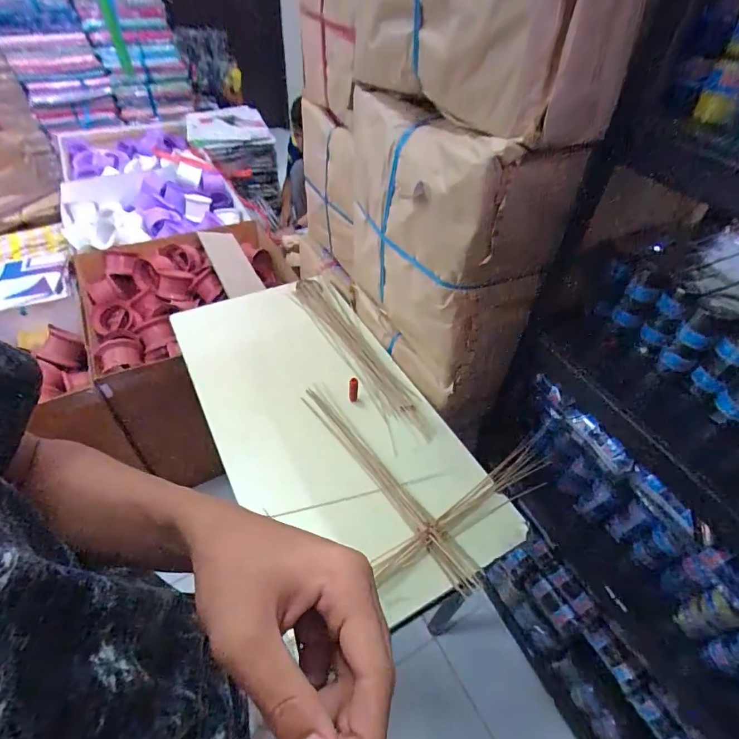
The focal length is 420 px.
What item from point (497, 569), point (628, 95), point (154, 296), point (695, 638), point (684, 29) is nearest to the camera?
point (684, 29)

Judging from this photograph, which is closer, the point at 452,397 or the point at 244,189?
the point at 452,397

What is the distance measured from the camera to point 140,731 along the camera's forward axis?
0.836 ft

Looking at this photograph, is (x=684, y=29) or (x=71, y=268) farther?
(x=71, y=268)

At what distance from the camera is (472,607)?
1263 millimetres

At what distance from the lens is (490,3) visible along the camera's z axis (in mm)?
451

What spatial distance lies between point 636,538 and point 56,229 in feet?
7.60

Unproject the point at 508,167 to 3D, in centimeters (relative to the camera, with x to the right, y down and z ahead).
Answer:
(16.9, -24.5, 51.4)

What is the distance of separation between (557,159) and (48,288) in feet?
4.88

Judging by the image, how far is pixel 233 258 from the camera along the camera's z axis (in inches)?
56.90

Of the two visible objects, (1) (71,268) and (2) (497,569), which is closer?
(2) (497,569)

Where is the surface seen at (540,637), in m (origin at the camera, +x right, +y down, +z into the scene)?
(0.450, 0.705, 1.113)

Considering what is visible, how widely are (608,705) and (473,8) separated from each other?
4.398 feet

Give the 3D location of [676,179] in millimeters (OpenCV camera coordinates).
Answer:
(378, -234, 522)

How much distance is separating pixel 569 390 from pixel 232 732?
0.72m

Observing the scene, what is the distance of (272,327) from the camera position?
40.45 inches

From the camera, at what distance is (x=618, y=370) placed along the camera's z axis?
758 millimetres

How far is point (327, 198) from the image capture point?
107.7 cm

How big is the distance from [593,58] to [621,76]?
6.7cm

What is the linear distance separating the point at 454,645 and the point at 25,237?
229.0cm

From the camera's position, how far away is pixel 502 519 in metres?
0.69

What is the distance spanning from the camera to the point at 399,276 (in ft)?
2.53

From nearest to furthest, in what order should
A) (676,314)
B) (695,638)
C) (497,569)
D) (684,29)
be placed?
(684,29)
(676,314)
(695,638)
(497,569)
